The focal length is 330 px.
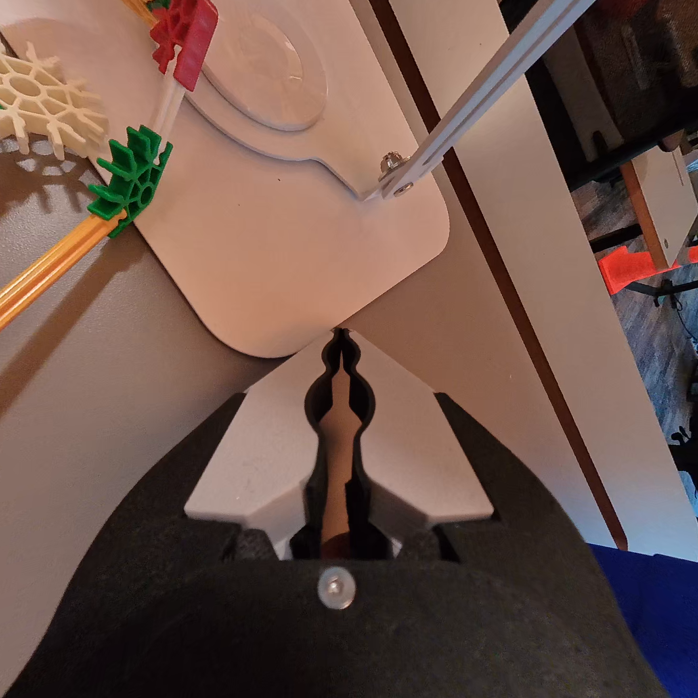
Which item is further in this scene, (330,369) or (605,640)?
(330,369)

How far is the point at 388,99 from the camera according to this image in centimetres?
19.7

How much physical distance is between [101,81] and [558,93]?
121.5cm

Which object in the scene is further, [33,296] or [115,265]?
[115,265]

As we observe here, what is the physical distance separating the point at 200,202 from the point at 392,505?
127 mm

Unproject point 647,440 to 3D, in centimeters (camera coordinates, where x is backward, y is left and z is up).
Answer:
(-34.9, -31.4, -9.8)

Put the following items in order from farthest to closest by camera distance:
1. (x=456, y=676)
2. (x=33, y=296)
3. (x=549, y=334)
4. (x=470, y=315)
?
1. (x=549, y=334)
2. (x=470, y=315)
3. (x=33, y=296)
4. (x=456, y=676)

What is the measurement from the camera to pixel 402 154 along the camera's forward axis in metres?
0.197

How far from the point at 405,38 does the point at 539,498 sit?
0.917 feet

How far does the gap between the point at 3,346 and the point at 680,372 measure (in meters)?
4.604

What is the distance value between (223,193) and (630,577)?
29.3 cm

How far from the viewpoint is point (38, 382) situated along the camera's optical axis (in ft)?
0.310

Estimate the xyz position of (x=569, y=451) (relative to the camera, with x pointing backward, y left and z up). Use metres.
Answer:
(-0.258, -0.173, -0.082)

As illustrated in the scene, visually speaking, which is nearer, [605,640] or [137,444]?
[605,640]

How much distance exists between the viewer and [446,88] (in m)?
0.240

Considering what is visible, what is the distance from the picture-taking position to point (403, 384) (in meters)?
0.099

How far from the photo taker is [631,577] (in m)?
0.185

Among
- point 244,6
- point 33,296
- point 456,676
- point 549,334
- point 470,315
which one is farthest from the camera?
point 549,334

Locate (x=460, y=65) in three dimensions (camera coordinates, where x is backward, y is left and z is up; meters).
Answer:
(-0.255, -0.082, 0.210)

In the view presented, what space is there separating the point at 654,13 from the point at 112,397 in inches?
50.76

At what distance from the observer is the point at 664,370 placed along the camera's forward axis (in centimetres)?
303.3

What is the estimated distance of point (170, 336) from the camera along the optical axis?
11.7 centimetres

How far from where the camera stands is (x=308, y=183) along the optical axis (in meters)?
0.157
